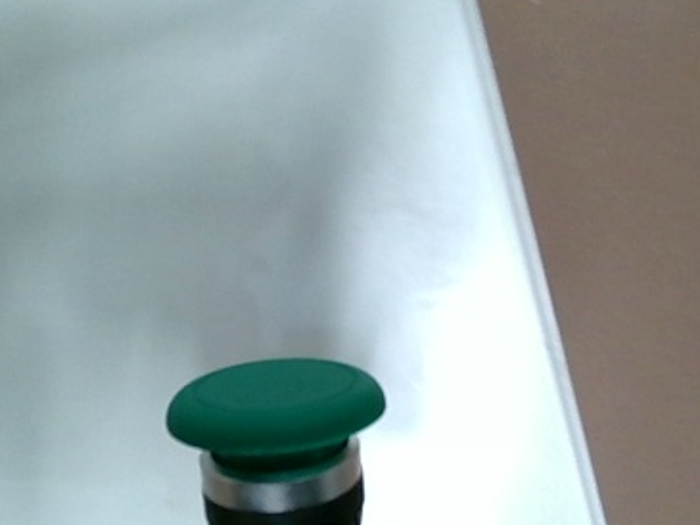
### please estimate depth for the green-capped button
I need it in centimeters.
about 12.7 cm

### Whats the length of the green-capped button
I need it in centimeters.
about 3.8 cm

